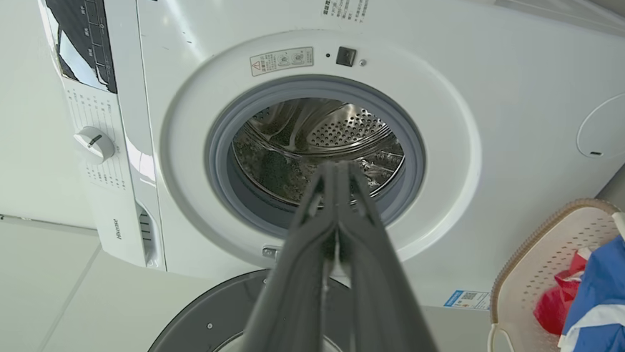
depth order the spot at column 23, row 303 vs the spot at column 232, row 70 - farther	The spot at column 23, row 303
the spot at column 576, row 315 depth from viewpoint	440 millimeters
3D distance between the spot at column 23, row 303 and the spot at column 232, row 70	1332 millimeters
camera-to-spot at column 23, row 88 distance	1070 millimeters
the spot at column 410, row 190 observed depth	567 millimeters
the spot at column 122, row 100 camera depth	472 millimeters
